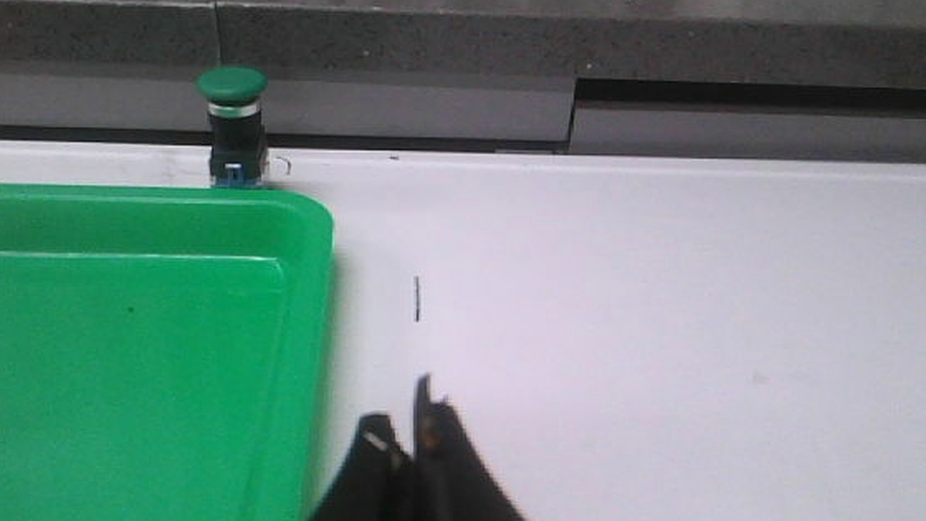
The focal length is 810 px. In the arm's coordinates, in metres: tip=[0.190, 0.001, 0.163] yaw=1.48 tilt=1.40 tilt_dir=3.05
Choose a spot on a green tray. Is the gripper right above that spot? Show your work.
Green tray: at (96, 356)
Going straight down, the gripper lands: below the picture
Offset right in the picture ≈ -0.136 m
Offset up in the picture ≈ 0.199 m
Picture right, in the arm's axes = (cos(yaw), sin(yaw)) = (cos(1.48), sin(1.48)) = (0.091, 0.996)
Picture up, in the arm's axes = (-sin(yaw), cos(yaw)) = (-0.996, 0.091)
Move = offset right × picture right + offset up × picture up = -0.136 × (0.091, 0.996) + 0.199 × (-0.996, 0.091) = (-0.211, -0.117) m
Goal = tip + move = (0.190, 0.001) + (-0.211, -0.117) = (-0.021, -0.116) m
Distance to move = √((-0.211)² + (-0.117)²) = 0.241 m
Lined up (within 0.02 m)? 0.241 ≥ 0.02, so no
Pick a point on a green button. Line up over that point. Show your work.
Green button: at (225, 83)
Going straight down, the gripper lands: below the picture
Offset right in the picture ≈ -0.096 m
Offset up in the picture ≈ 0.341 m
Picture right, in the arm's axes = (cos(yaw), sin(yaw)) = (cos(1.48), sin(1.48)) = (0.091, 0.996)
Picture up, in the arm's axes = (-sin(yaw), cos(yaw)) = (-0.996, 0.091)
Move = offset right × picture right + offset up × picture up = -0.096 × (0.091, 0.996) + 0.341 × (-0.996, 0.091) = (-0.348, -0.065) m
Goal = tip + move = (0.190, 0.001) + (-0.348, -0.065) = (-0.158, -0.064) m
Distance to move = √((-0.348)² + (-0.065)²) = 0.354 m
Lined up before moving (within 0.02 m)? 0.354 ≥ 0.02, so no
